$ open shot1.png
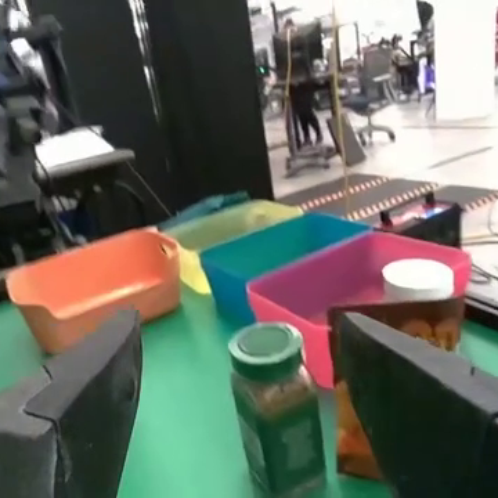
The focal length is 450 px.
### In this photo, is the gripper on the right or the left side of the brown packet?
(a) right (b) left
(b)

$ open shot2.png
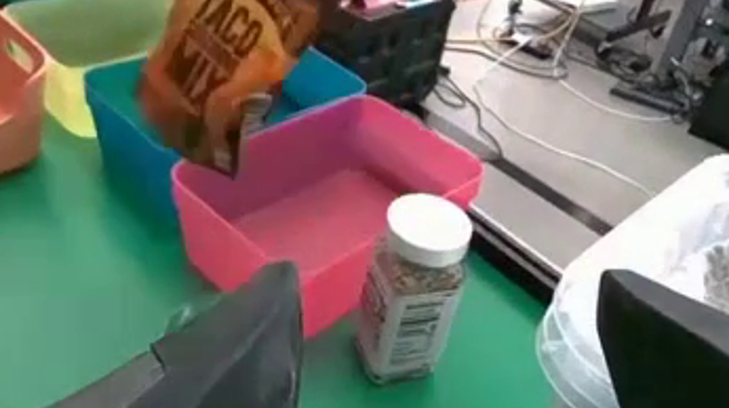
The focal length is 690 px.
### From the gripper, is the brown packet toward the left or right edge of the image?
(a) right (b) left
(b)

